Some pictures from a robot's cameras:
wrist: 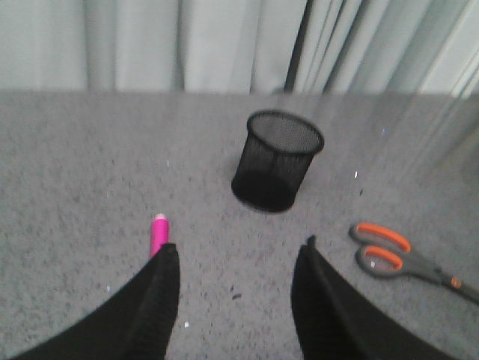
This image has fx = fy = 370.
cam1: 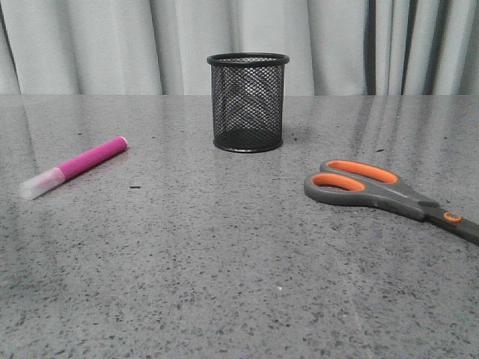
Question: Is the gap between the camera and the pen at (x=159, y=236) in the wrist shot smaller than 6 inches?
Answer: no

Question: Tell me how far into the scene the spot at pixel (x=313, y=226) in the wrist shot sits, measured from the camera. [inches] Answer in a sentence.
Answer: The range from the camera to the spot at pixel (x=313, y=226) in the wrist shot is 17.1 inches.

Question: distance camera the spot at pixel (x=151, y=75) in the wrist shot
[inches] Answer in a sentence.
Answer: The camera sees the spot at pixel (x=151, y=75) in the wrist shot at a depth of 22.6 inches.

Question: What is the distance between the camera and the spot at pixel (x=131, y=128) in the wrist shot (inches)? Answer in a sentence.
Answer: The distance between the lens and the spot at pixel (x=131, y=128) in the wrist shot is 19.8 inches.

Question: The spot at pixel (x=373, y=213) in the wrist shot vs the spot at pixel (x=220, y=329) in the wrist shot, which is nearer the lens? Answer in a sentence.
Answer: When the spot at pixel (x=373, y=213) in the wrist shot and the spot at pixel (x=220, y=329) in the wrist shot are compared by distance to the camera, the closer is the spot at pixel (x=220, y=329) in the wrist shot.

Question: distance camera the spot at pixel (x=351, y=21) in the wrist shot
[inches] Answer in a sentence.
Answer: The z-distance from the camera to the spot at pixel (x=351, y=21) in the wrist shot is 28.1 inches.

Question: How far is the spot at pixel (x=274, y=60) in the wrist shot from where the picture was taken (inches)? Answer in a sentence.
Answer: From where the picture was taken, the spot at pixel (x=274, y=60) in the wrist shot is about 27.7 inches away.

